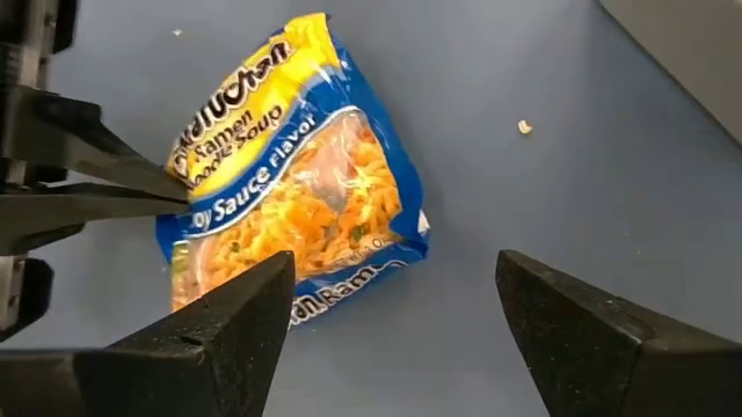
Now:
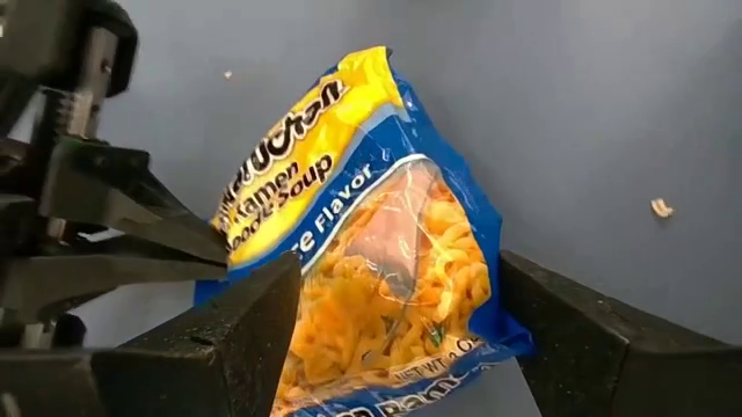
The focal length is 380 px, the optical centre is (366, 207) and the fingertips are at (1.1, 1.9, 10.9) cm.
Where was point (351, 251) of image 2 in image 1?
[298, 181]
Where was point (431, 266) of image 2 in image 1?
[357, 188]
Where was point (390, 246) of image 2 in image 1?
[328, 176]
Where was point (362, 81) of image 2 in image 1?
[306, 44]
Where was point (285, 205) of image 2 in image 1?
[243, 147]
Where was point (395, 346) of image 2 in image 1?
[330, 245]
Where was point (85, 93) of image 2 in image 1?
[31, 46]
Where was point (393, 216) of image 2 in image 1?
[331, 153]
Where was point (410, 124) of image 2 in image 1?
[346, 82]
